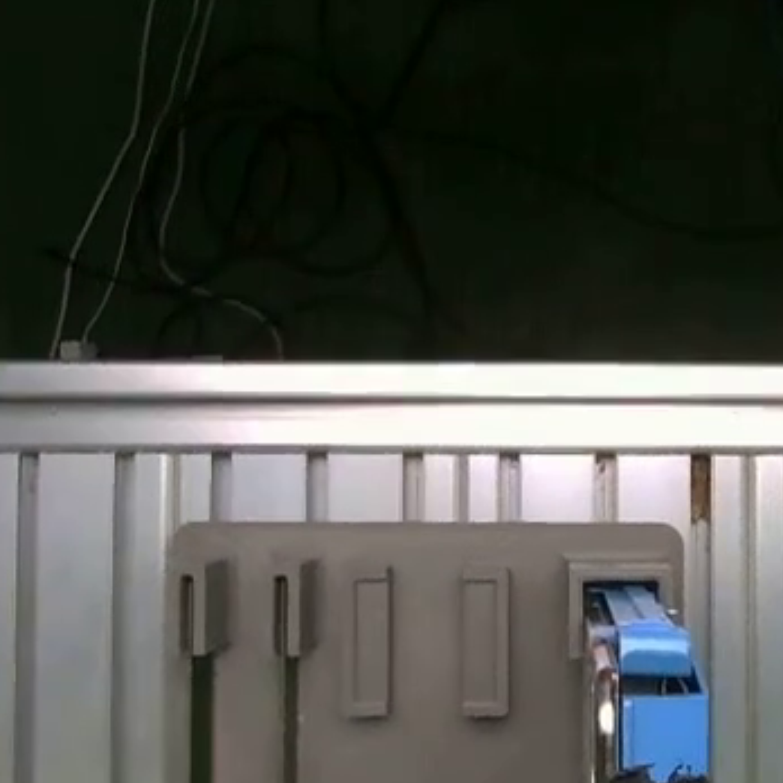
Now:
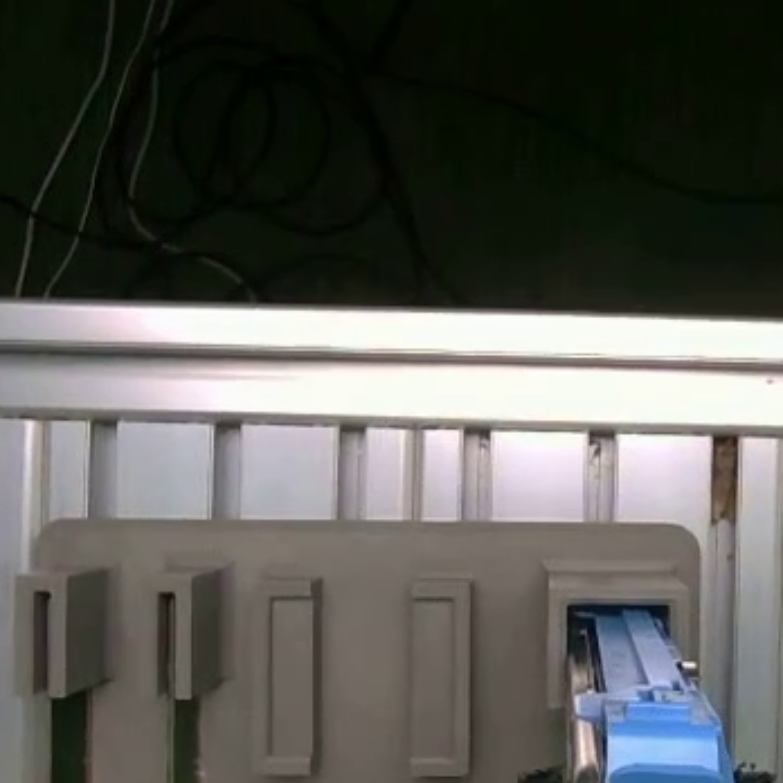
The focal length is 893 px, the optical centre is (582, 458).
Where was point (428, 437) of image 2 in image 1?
[471, 461]
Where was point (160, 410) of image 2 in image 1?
[266, 444]
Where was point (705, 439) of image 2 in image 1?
[685, 458]
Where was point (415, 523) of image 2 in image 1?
[464, 523]
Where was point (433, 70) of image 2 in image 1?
[438, 123]
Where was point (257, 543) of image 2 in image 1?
[343, 539]
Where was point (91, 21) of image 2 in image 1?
[122, 84]
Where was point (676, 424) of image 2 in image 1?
[663, 446]
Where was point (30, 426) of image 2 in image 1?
[164, 458]
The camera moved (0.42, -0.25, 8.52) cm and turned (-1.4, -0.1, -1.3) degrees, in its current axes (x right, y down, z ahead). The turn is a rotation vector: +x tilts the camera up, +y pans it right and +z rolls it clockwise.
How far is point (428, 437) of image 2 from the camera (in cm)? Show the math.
In image 1: (471, 461)
Lens distortion: small
Corrected for the turn = (471, 461) rotated by (1.4, 0.1, 1.3) degrees = (473, 437)
Shift in x = 473 - 428 = 45 px
Pixels from centre = 473 - 582 = -109 px
Depth = (focal length × move right - pixels from centre × move ahead) / shift = (893 × 0.42 - (-109) × 8.52) / 45 = (375.06 - (-928.68)) / 45 = 1303.74 / 45 = 29.0 cm
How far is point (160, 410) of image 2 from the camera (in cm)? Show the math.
In image 1: (266, 444)
Lens distortion: small
Corrected for the turn = (266, 444) rotated by (1.4, 0.1, 1.3) degrees = (268, 415)
Shift in x = 268 - 160 = 108 px
Pixels from centre = 268 - 582 = -314 px
Depth = (focal length × move right - pixels from centre × move ahead) / shift = (893 × 0.42 - (-314) × 8.52) / 108 = (375.06 - (-2675.28)) / 108 = 3050.34 / 108 = 28.2 cm
